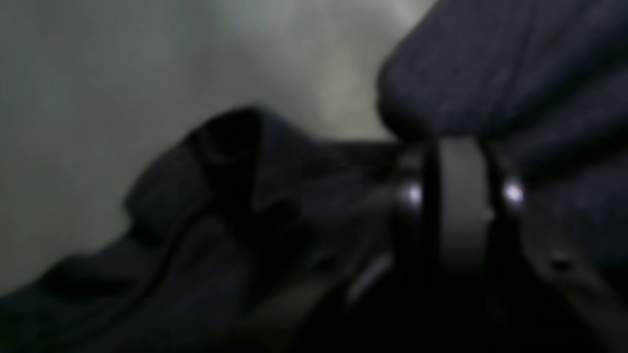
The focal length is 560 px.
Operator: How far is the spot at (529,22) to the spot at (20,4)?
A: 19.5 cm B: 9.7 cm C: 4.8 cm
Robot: A
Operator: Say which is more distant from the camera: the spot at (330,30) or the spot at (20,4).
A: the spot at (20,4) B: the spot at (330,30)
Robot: A
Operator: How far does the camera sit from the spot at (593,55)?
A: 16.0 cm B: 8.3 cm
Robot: A
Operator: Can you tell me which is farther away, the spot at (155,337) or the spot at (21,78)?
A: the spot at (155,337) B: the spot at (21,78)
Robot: B
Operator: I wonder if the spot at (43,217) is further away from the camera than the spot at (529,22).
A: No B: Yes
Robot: B
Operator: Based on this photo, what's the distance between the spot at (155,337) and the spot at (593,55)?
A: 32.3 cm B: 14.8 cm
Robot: B
